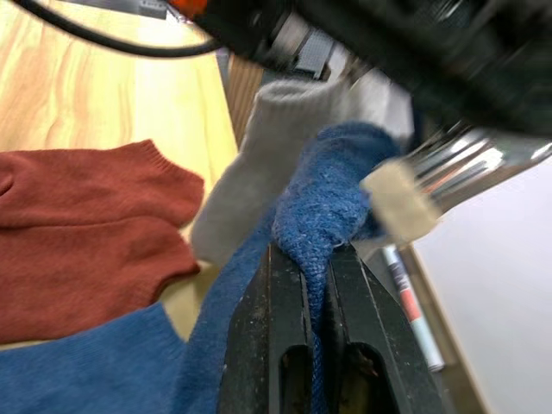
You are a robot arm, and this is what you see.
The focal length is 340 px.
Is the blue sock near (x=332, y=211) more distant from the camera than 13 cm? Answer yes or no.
No.
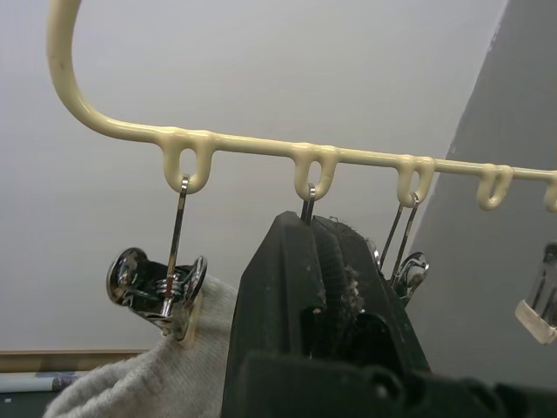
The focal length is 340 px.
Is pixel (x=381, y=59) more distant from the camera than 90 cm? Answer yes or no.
No.
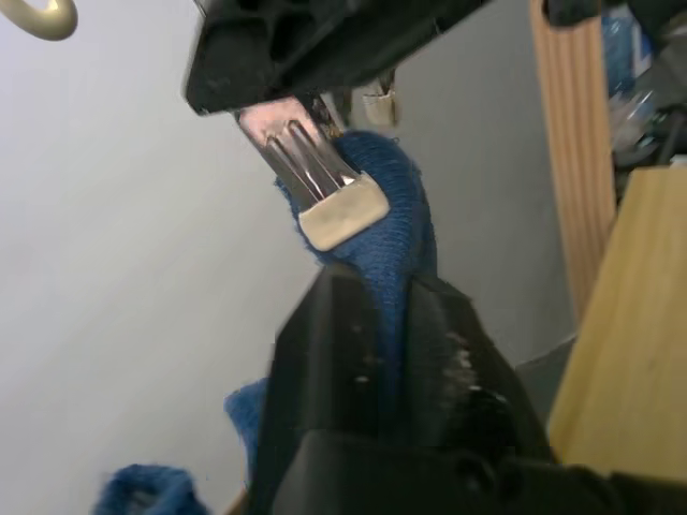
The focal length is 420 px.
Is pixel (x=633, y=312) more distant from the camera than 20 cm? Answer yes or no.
Yes.
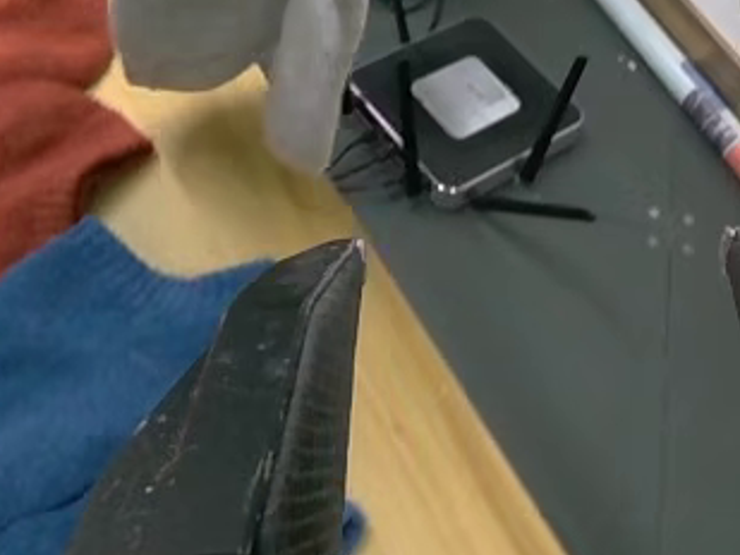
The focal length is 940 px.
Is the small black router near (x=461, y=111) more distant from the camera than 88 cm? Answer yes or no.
Yes.
